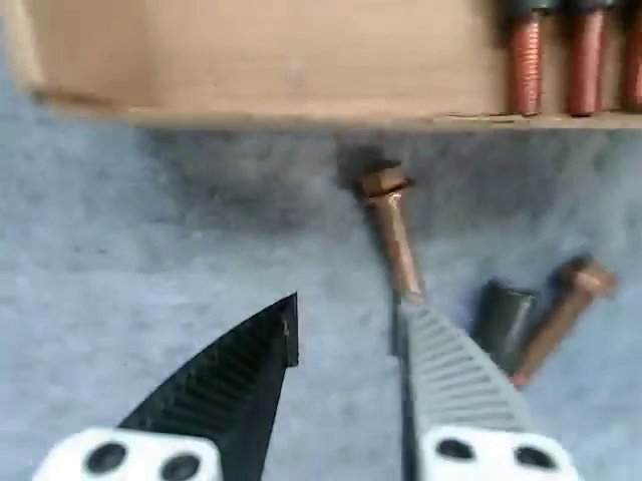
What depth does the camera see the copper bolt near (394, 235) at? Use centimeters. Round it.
15 centimeters
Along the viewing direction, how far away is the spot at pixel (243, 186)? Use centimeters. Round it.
15 centimeters
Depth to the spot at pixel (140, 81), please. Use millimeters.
132 millimeters
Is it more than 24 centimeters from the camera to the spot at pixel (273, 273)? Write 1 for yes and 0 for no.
0
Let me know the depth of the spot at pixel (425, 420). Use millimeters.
80 millimeters
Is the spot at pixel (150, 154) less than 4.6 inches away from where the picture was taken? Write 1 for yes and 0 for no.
0
